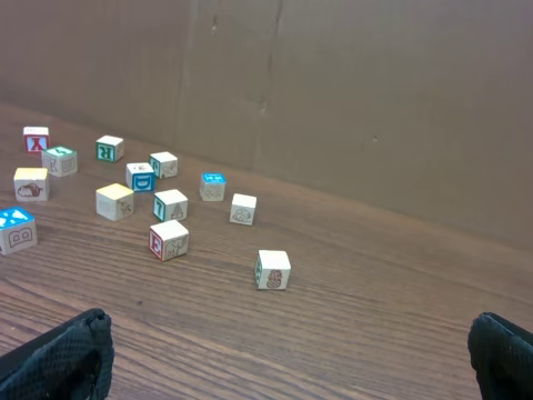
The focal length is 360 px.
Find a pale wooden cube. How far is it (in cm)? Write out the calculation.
Position in the image: (11, 235)
Edges: (5, 209), (16, 250)
Size in the image = √((16 - 5)² + (250 - 209)²) = 42 px
Actual size ≈ 4.1 cm
Distance from the camera = focal length · actual size / size in the image = 360 · 4.1 / 42 = 35.1 cm
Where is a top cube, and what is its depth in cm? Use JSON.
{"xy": [110, 145], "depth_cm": 54.3}
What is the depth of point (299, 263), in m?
0.430
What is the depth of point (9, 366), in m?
0.065
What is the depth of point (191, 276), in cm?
37.0
